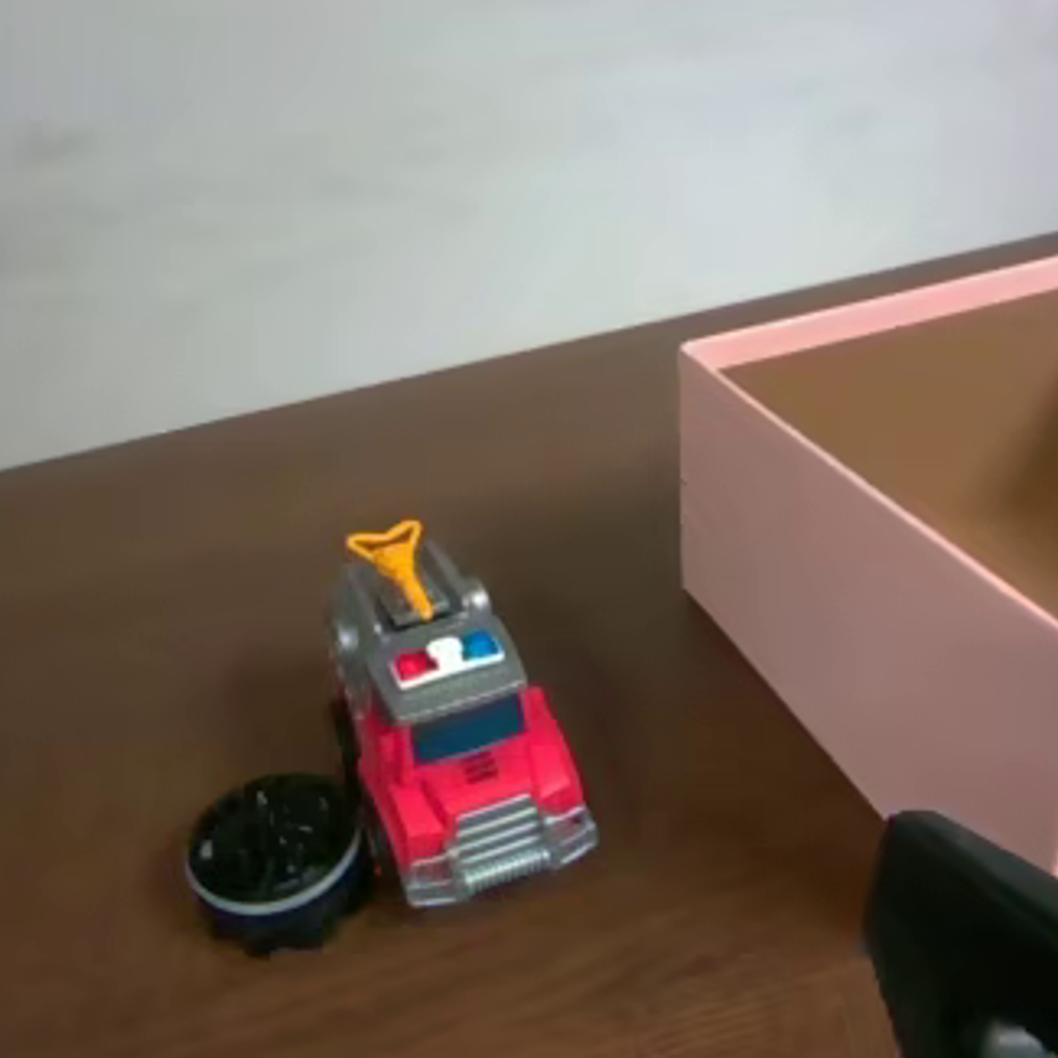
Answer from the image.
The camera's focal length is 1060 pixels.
Find the true width of the black wheel at <278, 851>. [mm] Reply in plain English.
Answer: 53 mm, roughly.
Please report the distance between the lens and the black wheel at <278, 851>. [mm] Reply in plain English.
Answer: Looks like 305 mm.
